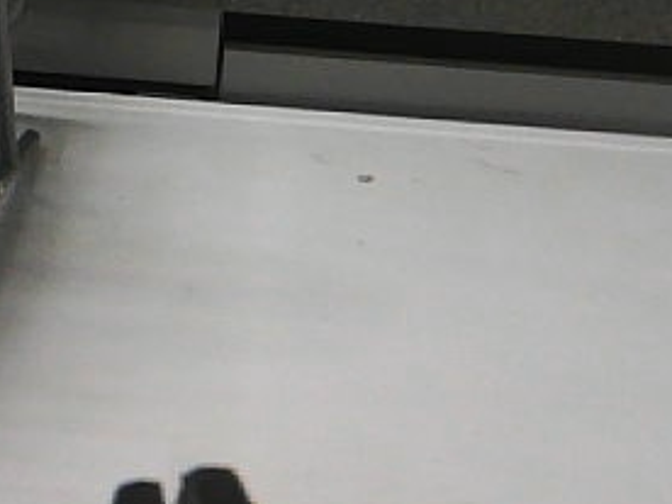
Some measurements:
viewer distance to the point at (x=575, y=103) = 0.691 m
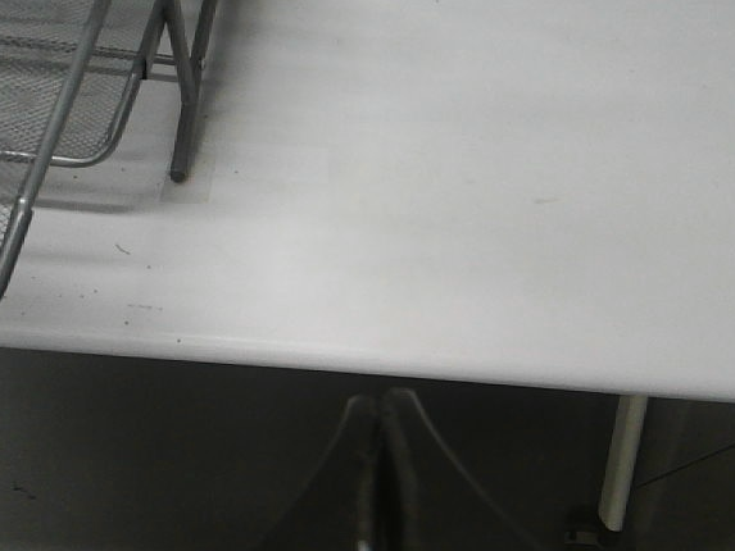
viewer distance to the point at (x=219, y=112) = 0.438 m
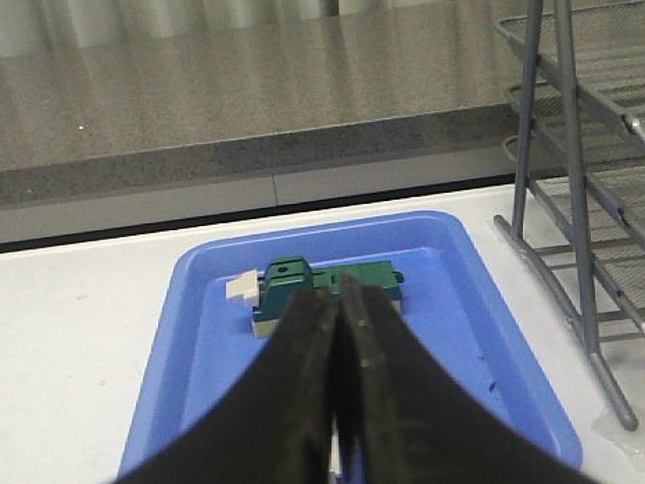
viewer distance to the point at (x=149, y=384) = 0.489 m
